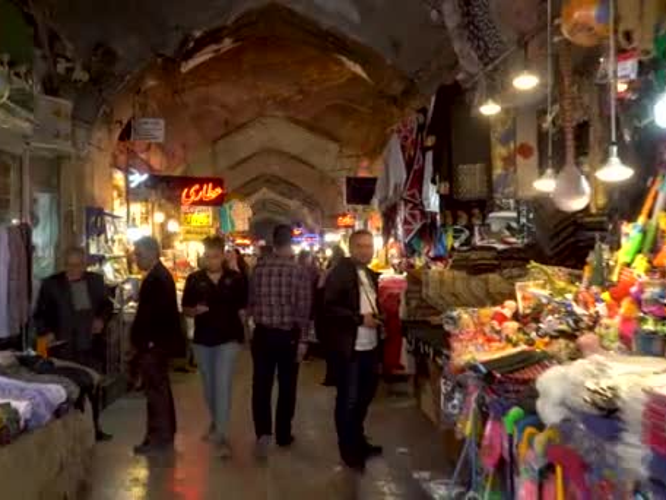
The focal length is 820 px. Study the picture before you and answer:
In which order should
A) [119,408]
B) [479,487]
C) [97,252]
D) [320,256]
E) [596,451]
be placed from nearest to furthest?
[596,451] → [479,487] → [119,408] → [97,252] → [320,256]

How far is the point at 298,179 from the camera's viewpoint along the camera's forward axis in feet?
81.1

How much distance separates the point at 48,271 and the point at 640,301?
663 cm

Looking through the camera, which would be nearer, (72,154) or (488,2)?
(488,2)

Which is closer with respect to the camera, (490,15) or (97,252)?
(490,15)

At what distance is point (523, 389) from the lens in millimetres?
3808

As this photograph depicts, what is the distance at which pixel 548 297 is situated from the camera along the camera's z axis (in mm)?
5036

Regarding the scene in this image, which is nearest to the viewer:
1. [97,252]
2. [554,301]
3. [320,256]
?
[554,301]

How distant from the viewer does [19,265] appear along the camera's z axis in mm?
6684

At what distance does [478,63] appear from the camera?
7.17m

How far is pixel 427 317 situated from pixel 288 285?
7.48 feet

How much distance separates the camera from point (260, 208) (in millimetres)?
40397

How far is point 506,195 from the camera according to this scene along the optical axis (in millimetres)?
7040

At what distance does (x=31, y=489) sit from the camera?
4161 mm

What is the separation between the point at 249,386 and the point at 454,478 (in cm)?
540

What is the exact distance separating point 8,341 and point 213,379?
6.29 feet

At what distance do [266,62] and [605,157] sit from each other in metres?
11.3

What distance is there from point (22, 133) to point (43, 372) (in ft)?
9.87

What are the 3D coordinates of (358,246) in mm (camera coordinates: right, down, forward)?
(190, -27, 6127)

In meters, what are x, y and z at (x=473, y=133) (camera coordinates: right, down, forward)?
(1.33, -1.09, 7.77)

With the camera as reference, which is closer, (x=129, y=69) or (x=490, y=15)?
(x=490, y=15)

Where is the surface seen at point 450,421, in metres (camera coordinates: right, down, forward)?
(0.74, 1.08, 5.17)

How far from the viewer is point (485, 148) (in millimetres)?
7577
